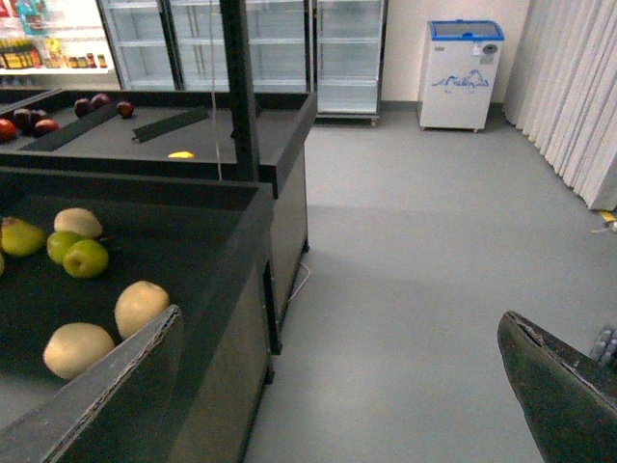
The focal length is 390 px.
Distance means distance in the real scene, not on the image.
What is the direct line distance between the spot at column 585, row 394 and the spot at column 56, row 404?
My estimate is 96 millimetres.
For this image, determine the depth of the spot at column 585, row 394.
Close to 72 millimetres.
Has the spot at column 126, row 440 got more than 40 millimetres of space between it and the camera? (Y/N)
Y.
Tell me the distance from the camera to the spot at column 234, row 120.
It's 893 millimetres away.
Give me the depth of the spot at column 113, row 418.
I'd estimate 70 millimetres.
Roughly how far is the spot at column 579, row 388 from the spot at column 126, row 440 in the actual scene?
Roughly 89 millimetres.
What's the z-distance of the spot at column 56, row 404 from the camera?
66 millimetres or so.
